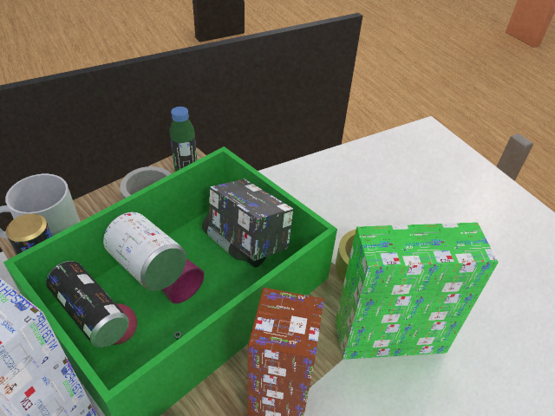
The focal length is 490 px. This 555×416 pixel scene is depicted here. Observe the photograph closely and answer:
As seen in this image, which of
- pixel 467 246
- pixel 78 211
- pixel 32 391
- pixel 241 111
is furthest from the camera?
pixel 241 111

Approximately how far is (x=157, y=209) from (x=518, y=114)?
2.34 m

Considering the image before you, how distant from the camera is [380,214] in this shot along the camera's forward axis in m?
0.92

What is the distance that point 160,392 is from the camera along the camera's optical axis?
0.61m

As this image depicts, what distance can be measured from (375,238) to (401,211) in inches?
14.20

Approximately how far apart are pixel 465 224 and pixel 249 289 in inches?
11.20

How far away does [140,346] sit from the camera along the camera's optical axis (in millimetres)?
705

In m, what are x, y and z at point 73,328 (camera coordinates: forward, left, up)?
(0.721, 0.299, -0.176)

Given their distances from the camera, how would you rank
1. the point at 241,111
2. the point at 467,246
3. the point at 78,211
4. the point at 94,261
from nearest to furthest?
the point at 467,246 < the point at 94,261 < the point at 78,211 < the point at 241,111

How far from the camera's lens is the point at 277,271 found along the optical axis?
664 mm

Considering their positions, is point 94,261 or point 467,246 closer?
point 467,246

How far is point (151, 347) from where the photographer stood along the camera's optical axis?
2.310ft

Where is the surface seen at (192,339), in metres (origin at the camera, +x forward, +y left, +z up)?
(0.591, 0.102, -0.158)

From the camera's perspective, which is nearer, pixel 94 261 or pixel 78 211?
pixel 94 261

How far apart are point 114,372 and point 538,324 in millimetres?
636

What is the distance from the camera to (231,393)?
66.4 cm

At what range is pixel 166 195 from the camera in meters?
0.80

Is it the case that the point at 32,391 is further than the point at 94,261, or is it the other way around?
the point at 94,261

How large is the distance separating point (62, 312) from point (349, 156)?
0.62 m

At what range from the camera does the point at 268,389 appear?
21.94 inches

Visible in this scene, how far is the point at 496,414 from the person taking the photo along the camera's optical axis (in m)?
0.66

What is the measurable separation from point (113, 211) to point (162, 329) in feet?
0.63

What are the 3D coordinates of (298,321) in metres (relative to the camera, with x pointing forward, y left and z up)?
(0.519, -0.022, -0.120)
